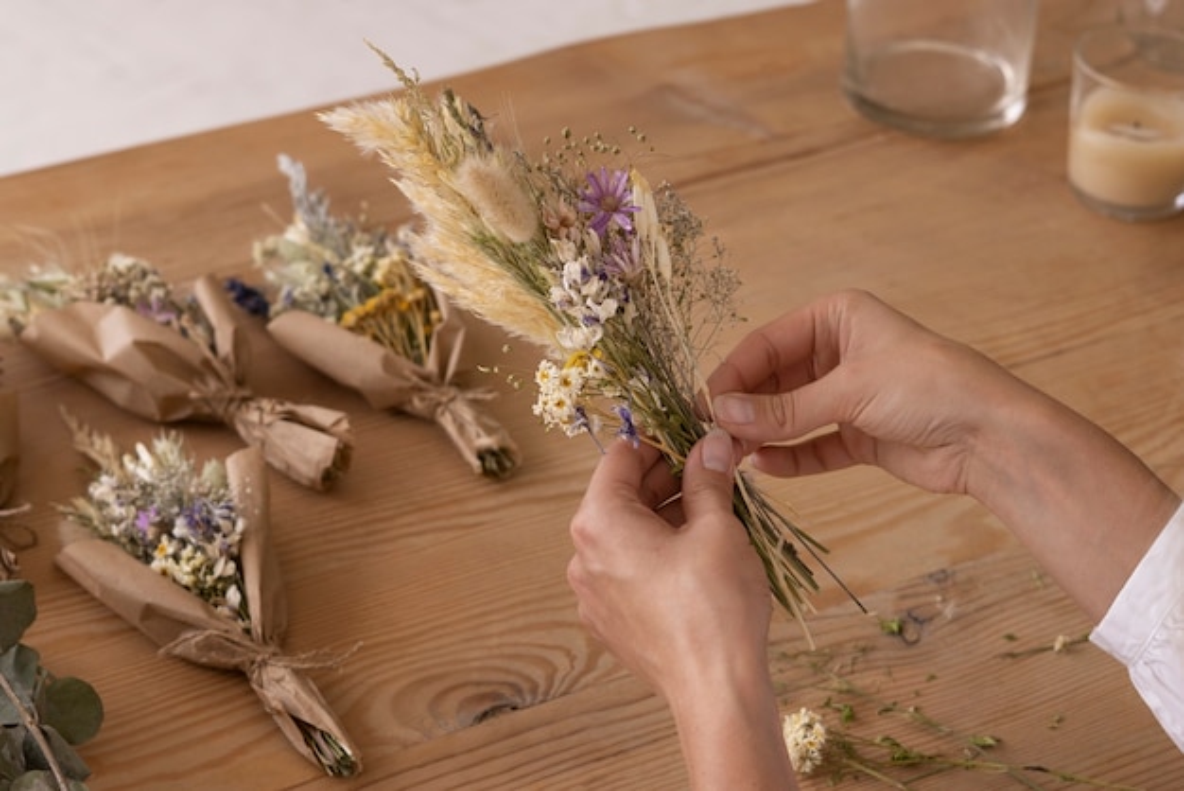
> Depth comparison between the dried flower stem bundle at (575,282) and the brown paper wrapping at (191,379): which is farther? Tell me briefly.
The brown paper wrapping.
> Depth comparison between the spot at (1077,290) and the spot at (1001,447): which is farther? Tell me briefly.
The spot at (1077,290).
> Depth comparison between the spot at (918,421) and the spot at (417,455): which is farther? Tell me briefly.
The spot at (417,455).
